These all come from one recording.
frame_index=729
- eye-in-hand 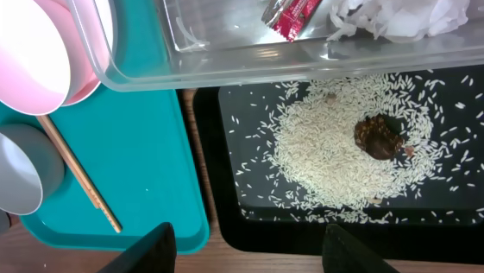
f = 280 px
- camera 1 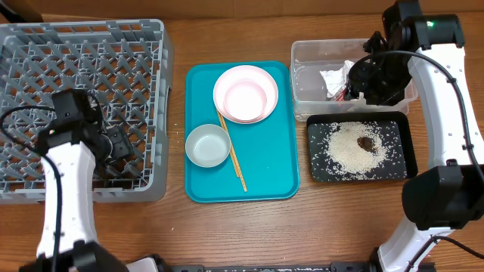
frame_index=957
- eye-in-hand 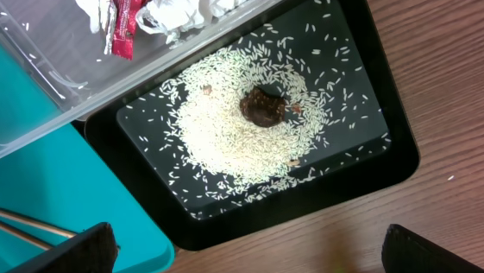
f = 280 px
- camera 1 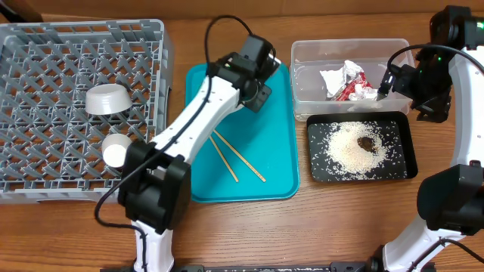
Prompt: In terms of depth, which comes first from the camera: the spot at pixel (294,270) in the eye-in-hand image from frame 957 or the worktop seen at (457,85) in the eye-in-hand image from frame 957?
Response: The worktop seen at (457,85) in the eye-in-hand image from frame 957.

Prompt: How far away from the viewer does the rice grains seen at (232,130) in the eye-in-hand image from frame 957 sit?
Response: Estimated at 0.289 m.

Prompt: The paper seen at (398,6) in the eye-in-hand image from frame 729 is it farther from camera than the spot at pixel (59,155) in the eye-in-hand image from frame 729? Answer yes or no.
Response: No.

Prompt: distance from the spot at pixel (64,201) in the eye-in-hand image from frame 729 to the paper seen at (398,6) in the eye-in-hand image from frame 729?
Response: roughly 0.453 m

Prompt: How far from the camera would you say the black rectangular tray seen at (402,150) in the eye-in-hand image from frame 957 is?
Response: 0.262 m.

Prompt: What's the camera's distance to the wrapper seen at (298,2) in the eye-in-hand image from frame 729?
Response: Close to 0.201 m.

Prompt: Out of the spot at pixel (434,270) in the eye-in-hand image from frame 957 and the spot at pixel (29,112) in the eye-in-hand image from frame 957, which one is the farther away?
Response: It's the spot at pixel (29,112) in the eye-in-hand image from frame 957.

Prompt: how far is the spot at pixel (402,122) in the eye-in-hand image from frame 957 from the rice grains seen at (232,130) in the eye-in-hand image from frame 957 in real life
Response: Straight line: 0.156 m.

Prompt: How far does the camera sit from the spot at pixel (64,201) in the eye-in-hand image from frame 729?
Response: Approximately 0.403 m.

